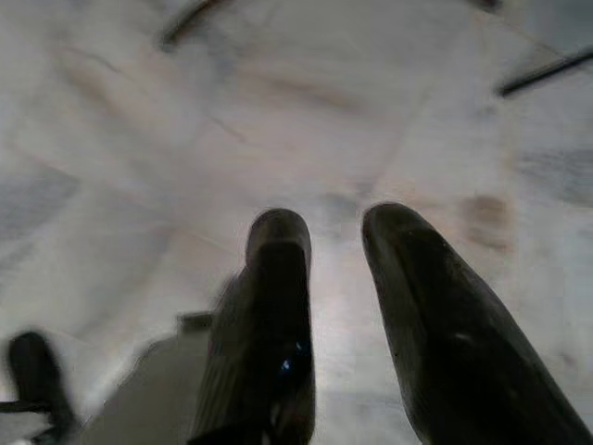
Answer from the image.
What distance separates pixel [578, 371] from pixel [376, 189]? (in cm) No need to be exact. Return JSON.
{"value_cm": 54}
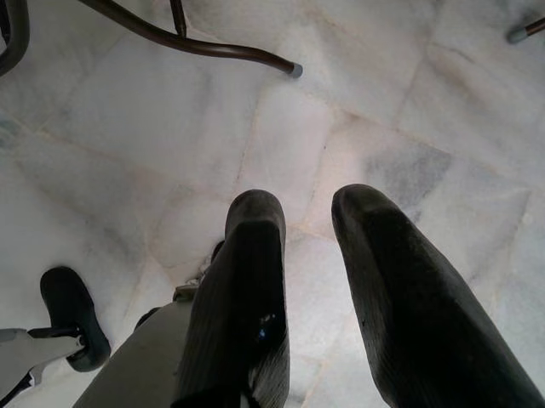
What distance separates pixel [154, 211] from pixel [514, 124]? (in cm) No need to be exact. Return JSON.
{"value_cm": 75}
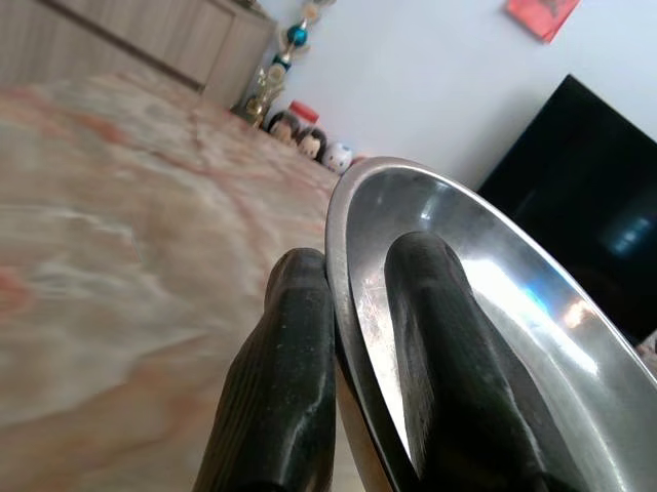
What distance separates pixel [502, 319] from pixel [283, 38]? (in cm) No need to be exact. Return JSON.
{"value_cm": 136}
